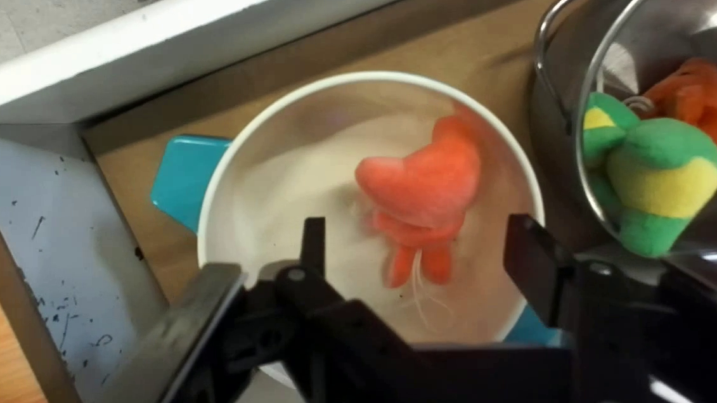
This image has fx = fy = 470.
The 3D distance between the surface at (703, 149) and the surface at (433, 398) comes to 0.146 m.
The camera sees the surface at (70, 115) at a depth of 0.191 m.
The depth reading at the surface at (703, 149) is 0.161 m.
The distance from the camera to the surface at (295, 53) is 0.210 m.
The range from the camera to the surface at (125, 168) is 0.215 m.
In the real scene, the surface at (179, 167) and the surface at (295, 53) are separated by 0.074 m, point to point.
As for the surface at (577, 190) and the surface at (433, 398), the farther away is the surface at (577, 190).
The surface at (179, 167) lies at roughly 0.206 m from the camera.
